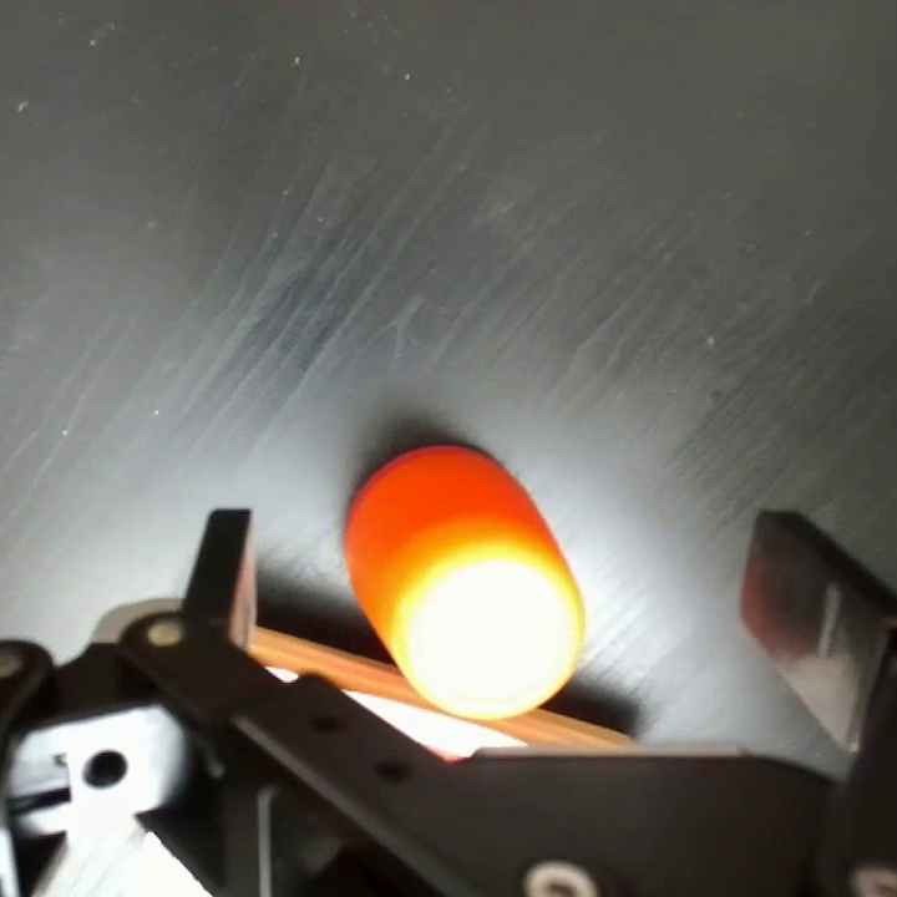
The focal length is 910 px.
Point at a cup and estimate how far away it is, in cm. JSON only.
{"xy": [449, 523], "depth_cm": 28.0}
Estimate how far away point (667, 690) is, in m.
0.38
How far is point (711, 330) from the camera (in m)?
0.36
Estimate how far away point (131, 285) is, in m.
0.35
